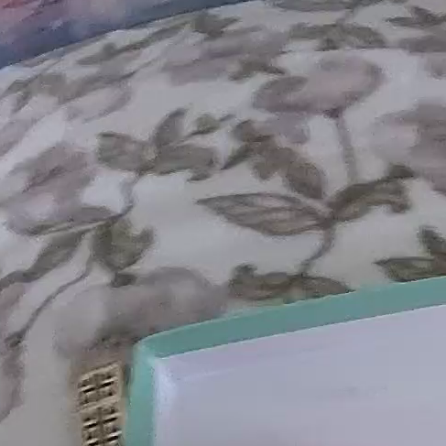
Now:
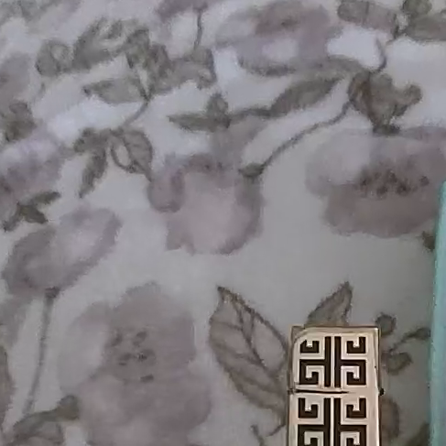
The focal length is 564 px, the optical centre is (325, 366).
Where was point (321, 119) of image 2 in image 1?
[69, 279]
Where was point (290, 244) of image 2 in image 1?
[43, 409]
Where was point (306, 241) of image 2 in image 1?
[55, 405]
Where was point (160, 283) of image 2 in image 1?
out of view
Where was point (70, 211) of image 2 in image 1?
out of view
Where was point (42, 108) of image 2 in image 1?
out of view
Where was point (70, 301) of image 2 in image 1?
out of view
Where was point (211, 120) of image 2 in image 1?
out of view
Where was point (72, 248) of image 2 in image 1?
out of view
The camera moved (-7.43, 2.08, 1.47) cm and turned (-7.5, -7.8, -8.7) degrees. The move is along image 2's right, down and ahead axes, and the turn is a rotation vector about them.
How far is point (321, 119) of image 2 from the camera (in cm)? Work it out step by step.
Match in image 1: (69, 279)
Lens distortion: too large to triangulate
Estimated depth ≈ 23.2 cm
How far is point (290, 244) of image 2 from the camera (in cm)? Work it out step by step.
Match in image 1: (43, 409)
Lens distortion: too large to triangulate
Estimated depth ≈ 21.4 cm
